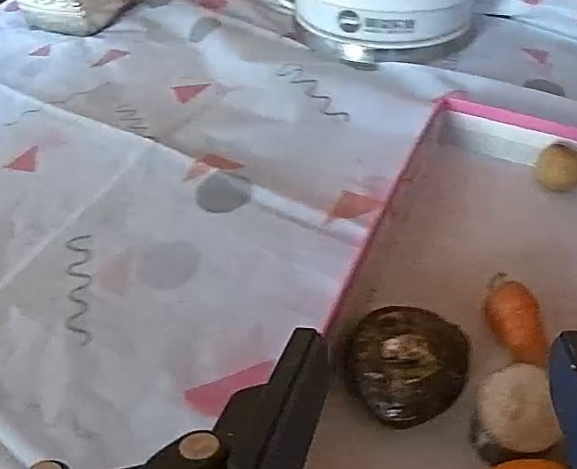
The range from the camera to the surface at (243, 13) is 0.45 meters.
Ranking the surface at (370, 249) and the surface at (570, 150) by depth, the farther comes out as the surface at (570, 150).
Looking at the surface at (384, 160) and the surface at (288, 65), what sits nearer the lens is the surface at (384, 160).
Seen from the camera, the surface at (513, 222) lies at a depth of 0.26 meters.
